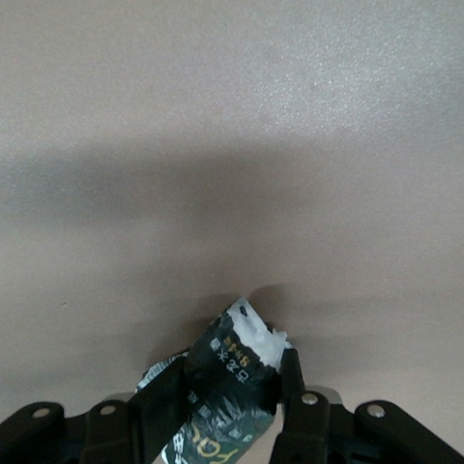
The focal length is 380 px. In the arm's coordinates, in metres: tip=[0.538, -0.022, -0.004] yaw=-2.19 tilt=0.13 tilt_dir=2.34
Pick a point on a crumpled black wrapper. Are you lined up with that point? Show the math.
Crumpled black wrapper: at (237, 387)
Where the gripper would land: (233, 369)
Gap right in the image ≈ 0.003 m
Gap up in the image ≈ 0.015 m (measured in the arm's xy plane; from this camera angle, the point appears below the landing spot)
Image right, in the arm's axes = (cos(yaw), sin(yaw)) = (cos(-2.19), sin(-2.19)) = (-0.580, -0.814)
Image up, in the arm's axes = (-sin(yaw), cos(yaw)) = (0.814, -0.580)
Move = gap right × image right + gap up × image up = 0.003 × (-0.580, -0.814) + 0.015 × (0.814, -0.580) = (0.010, -0.011) m
Goal = tip + move = (0.538, -0.022) + (0.010, -0.011) = (0.548, -0.033) m
Distance to move = √(0.010² + (-0.011)²) = 0.015 m
Lined up (within 0.02 m)? 0.015 < 0.02, so yes
